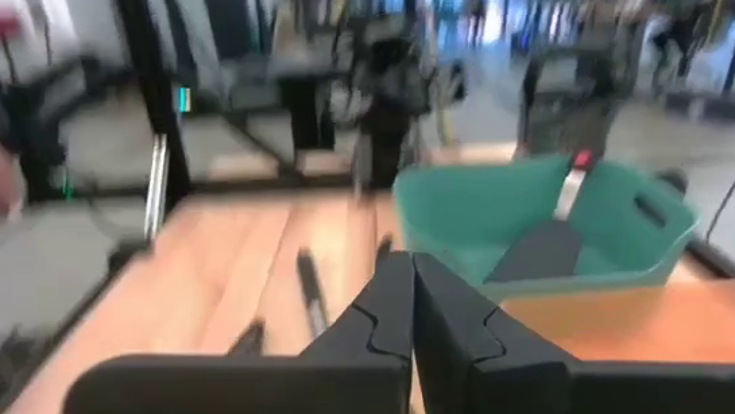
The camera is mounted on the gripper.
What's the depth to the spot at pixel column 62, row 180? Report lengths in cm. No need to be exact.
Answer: Maybe 80 centimeters.
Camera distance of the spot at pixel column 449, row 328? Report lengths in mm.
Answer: The depth is 70 millimeters.
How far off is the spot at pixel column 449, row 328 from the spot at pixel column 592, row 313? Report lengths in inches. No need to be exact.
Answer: I'd say 15 inches.
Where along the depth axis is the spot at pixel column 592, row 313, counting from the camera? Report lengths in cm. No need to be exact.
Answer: Roughly 38 centimeters from the viewpoint.
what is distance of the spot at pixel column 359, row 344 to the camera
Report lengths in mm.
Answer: Somewhere near 62 millimeters.
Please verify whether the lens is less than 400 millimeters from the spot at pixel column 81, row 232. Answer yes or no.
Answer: No.
